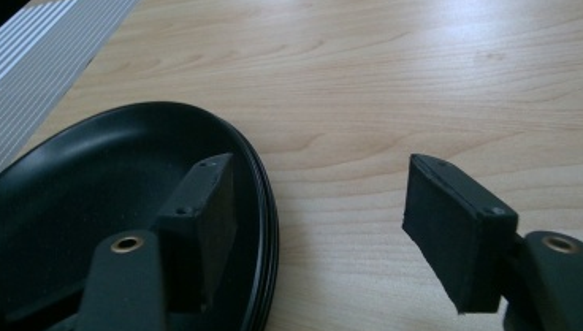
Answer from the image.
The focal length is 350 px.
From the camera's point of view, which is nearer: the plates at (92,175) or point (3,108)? plates at (92,175)
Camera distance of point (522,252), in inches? 2.8
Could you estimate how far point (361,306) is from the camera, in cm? 15.6
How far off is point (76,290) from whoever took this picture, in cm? 6.7
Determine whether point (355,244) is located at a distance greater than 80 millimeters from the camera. Yes
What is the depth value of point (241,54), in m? 0.299
